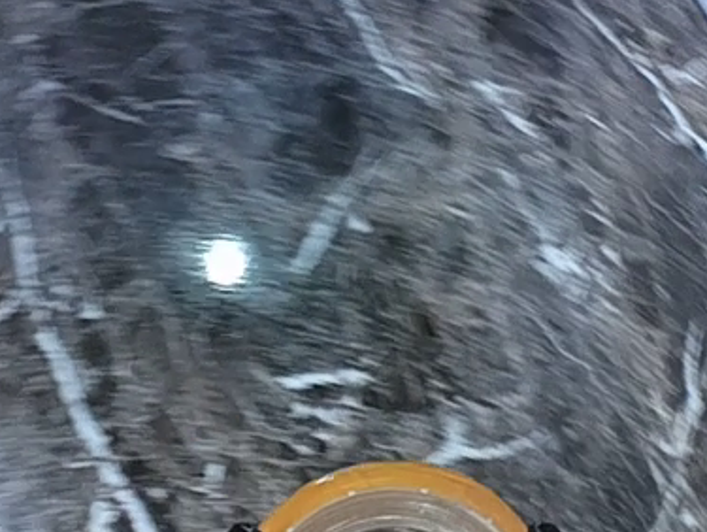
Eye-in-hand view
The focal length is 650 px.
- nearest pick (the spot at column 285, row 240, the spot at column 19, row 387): The spot at column 19, row 387.
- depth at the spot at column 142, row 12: 14 inches.
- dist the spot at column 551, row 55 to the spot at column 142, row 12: 10 inches.
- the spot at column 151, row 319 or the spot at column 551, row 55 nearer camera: The spot at column 151, row 319.
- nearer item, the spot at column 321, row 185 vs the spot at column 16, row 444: The spot at column 16, row 444.
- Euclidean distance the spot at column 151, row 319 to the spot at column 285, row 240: 3 inches.
